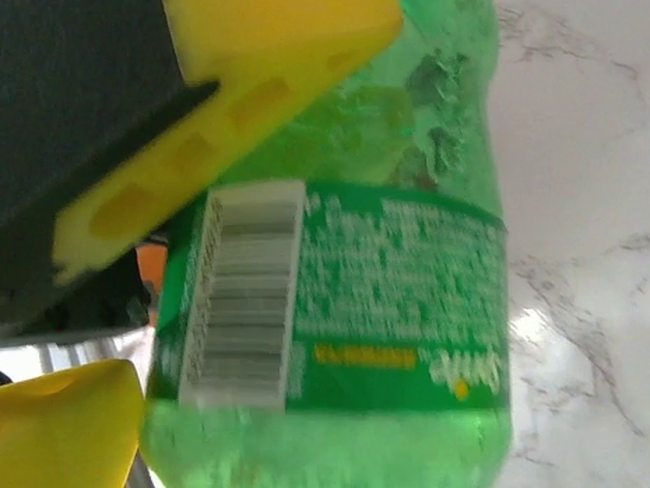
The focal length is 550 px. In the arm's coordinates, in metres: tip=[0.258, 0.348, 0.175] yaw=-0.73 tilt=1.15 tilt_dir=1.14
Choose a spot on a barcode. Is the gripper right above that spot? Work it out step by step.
Barcode: pixel (243, 287)
Where the gripper would land: (400, 391)
Error right in the image: about -0.003 m
Error up in the image: about 0.007 m
Image right, in the arm's axes = (cos(yaw), sin(yaw)) = (cos(-0.73), sin(-0.73)) = (0.745, -0.667)
Image up, in the arm's axes = (-sin(yaw), cos(yaw)) = (0.667, 0.745)
Move = error right * image right + error up * image up = -0.003 * (0.745, -0.667) + 0.007 * (0.667, 0.745) = (0.002, 0.007) m
Goal = tip + move = (0.258, 0.348) + (0.002, 0.007) = (0.260, 0.355) m
Distance to move = sqrt(0.002^2 + 0.007^2) = 0.007 m
Lined up (within 0.02 m)? 0.007 < 0.02, so yes
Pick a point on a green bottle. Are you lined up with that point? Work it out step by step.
Green bottle: pixel (355, 259)
Where the gripper would land: (400, 391)
Error right in the image: about 0.011 m, ignoring height (the point only appears left of the landing spot because of the viewpoint)
Error up in the image: about 0.011 m
Image right, in the arm's axes = (cos(yaw), sin(yaw)) = (cos(-0.73), sin(-0.73)) = (0.745, -0.667)
Image up, in the arm's axes = (-sin(yaw), cos(yaw)) = (0.667, 0.745)
Move = error right * image right + error up * image up = 0.011 * (0.745, -0.667) + 0.011 * (0.667, 0.745) = (0.016, 0.001) m
Goal = tip + move = (0.258, 0.348) + (0.016, 0.001) = (0.274, 0.349) m
Distance to move = sqrt(0.016^2 + 0.001^2) = 0.016 m
Lined up (within 0.02 m)? 0.016 < 0.02, so yes
